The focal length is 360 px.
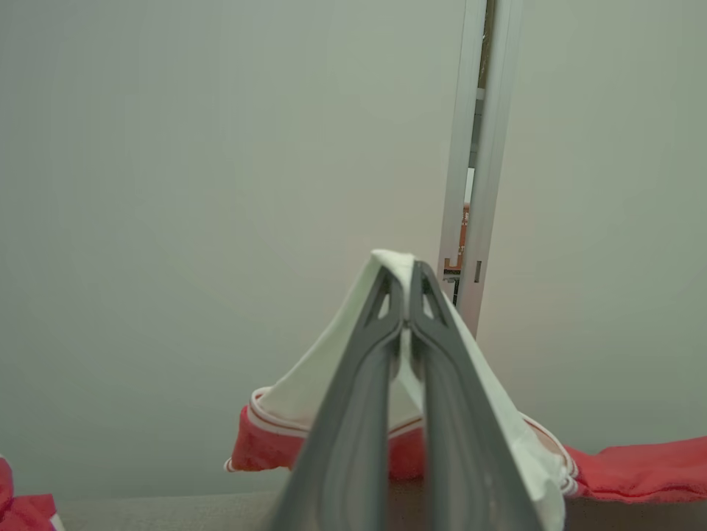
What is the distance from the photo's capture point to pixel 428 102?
18.44 inches

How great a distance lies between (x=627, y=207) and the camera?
527mm

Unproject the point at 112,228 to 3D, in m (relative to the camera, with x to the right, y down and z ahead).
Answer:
(-0.298, -0.046, 0.472)

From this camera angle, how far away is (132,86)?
43.8 centimetres

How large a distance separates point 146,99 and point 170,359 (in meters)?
0.333

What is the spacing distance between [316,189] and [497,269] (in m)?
0.293

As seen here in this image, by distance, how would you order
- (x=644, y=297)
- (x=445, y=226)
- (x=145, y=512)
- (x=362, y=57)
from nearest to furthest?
(x=145, y=512) → (x=362, y=57) → (x=445, y=226) → (x=644, y=297)

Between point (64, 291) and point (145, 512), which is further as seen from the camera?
point (64, 291)

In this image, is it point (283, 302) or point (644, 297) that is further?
point (644, 297)

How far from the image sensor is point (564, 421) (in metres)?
0.602

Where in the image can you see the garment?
(696, 461)

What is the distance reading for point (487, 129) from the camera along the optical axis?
48.6 cm

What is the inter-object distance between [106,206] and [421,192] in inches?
15.71

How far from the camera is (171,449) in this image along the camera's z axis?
54.2 centimetres

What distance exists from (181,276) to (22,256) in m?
0.187

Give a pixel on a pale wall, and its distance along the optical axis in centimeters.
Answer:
[144, 185], 46.4 centimeters

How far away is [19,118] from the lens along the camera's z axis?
0.435 meters

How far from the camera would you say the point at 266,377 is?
534 mm

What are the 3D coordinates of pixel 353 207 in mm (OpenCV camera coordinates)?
(0, -79, 491)
